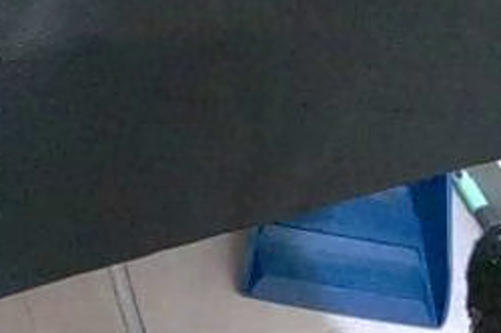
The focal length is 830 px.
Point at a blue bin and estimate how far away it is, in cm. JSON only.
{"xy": [369, 257], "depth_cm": 92.5}
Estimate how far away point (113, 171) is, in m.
0.272
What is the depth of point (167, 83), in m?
0.256
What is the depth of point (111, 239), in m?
0.295
